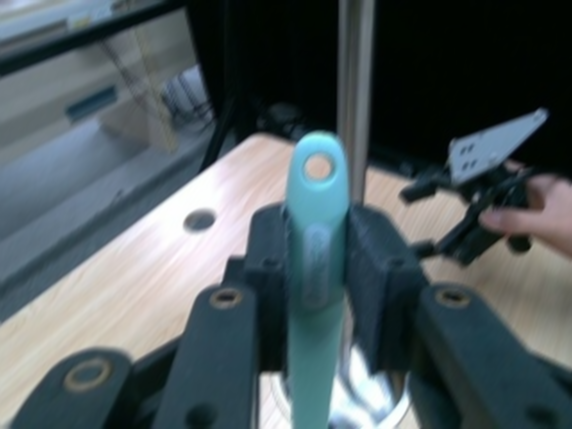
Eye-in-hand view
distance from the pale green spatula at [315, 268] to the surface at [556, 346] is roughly 1.4 ft
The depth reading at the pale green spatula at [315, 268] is 0.4 ft.
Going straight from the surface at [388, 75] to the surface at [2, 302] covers 4.9 ft.
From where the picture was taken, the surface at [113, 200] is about 5.2 ft away.
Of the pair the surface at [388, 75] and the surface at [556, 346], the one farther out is the surface at [388, 75].
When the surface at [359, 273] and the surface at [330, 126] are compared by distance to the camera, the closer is the surface at [359, 273].
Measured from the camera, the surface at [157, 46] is 5.2 ft away.
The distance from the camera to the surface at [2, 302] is 4.0 ft.
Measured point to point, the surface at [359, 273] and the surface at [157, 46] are 5.7 ft apart.
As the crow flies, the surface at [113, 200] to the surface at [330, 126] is 3.2 ft.
